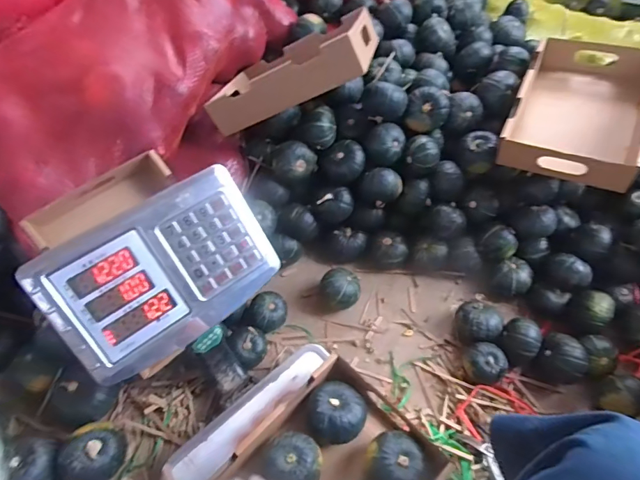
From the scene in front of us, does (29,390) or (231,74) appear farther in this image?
(231,74)

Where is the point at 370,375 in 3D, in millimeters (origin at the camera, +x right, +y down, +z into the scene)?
(92, 247, 747)

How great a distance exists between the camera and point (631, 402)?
642 mm

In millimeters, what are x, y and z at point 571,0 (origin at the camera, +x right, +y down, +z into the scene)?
(747, -711, 1212)

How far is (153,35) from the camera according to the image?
78.5cm

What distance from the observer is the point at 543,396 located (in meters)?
0.728

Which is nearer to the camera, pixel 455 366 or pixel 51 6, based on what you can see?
pixel 455 366

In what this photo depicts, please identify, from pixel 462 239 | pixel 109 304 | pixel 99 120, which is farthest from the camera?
pixel 462 239

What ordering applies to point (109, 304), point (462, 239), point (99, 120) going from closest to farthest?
1. point (109, 304)
2. point (99, 120)
3. point (462, 239)

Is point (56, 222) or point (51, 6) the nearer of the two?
point (56, 222)

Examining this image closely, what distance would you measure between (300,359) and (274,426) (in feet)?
0.426

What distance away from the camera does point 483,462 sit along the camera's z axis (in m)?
0.642

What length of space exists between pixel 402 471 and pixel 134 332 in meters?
0.372

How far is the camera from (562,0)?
1.232 metres

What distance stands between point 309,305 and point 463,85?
0.625 meters

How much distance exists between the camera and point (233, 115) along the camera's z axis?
0.766m

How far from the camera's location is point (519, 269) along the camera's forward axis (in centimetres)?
81.4

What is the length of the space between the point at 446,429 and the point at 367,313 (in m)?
0.248

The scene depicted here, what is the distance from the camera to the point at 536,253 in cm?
83.5

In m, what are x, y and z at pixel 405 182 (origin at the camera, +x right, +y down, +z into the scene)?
(0.171, -0.115, 0.821)

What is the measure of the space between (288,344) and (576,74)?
0.804 metres

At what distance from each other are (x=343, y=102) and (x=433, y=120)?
0.187 metres

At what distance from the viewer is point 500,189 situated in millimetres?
813
